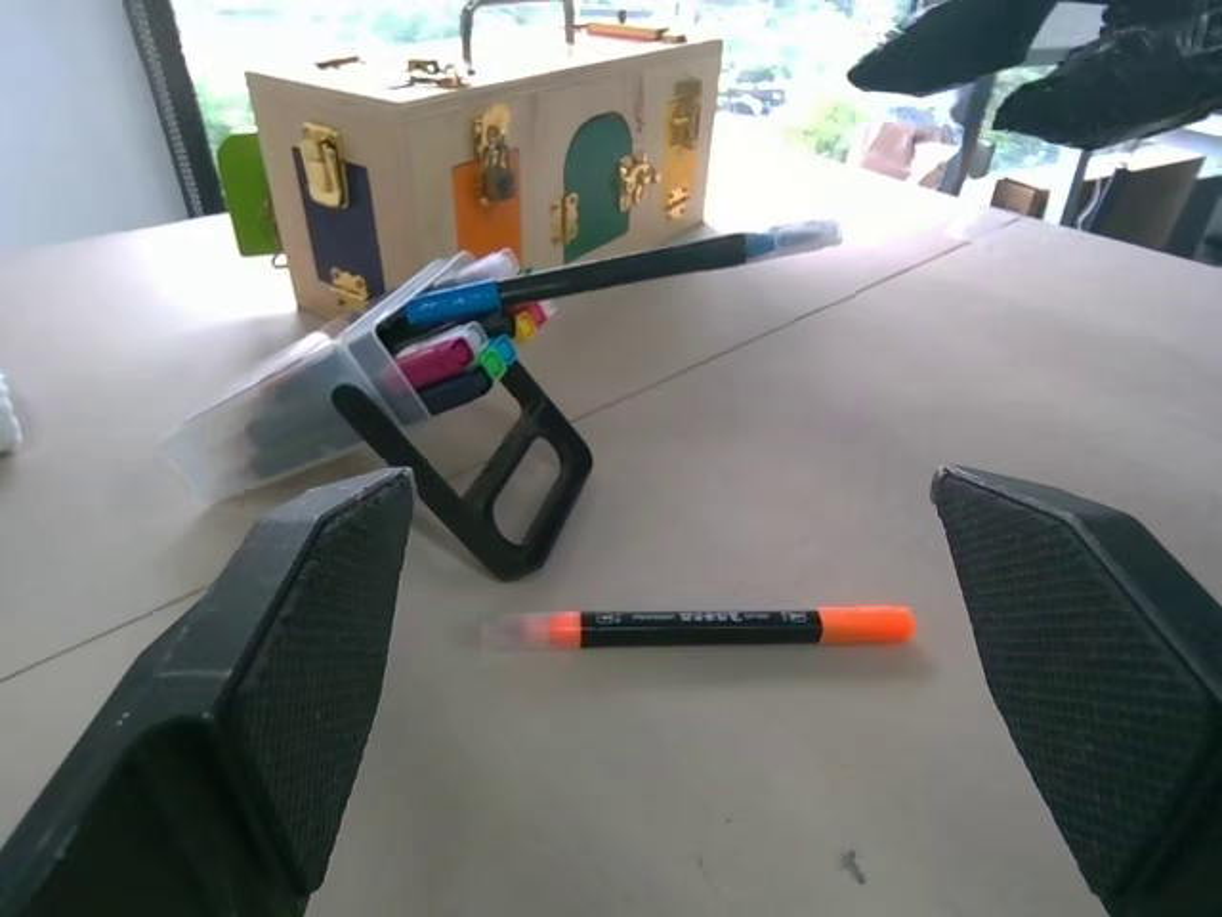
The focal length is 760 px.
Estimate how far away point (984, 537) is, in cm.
9.2
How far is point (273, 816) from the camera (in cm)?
6.2
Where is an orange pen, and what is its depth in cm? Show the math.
Location: (707, 623)
Opposite edges: (495, 629), (915, 624)
Size in the image = sqrt((915 - 495)^2 + (629 - 624)^2) = 420 px
Actual size: about 13.9 cm
Depth = focal length * actual size / size in the image = 760 * 13.9 / 420 = 25.2 cm
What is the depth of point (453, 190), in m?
0.356
